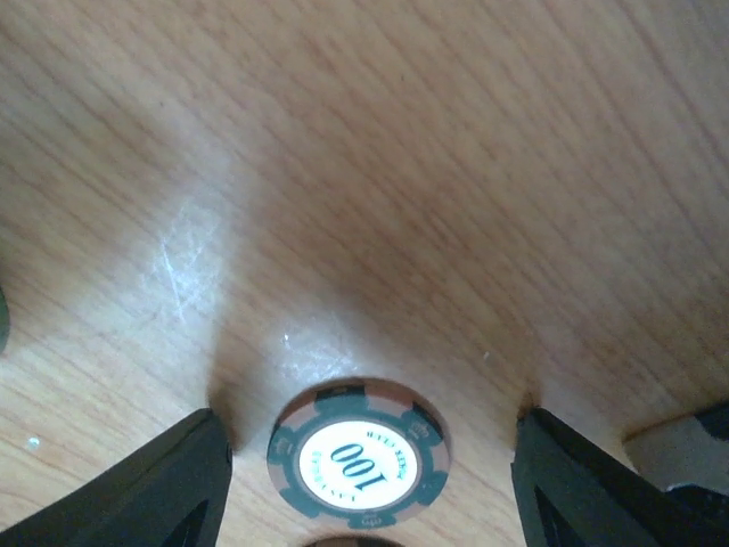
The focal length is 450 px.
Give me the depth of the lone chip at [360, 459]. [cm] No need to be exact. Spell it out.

ten centimetres

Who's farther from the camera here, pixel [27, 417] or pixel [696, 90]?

pixel [27, 417]

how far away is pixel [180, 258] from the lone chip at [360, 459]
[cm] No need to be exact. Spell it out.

six centimetres

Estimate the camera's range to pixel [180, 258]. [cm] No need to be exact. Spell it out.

eight centimetres

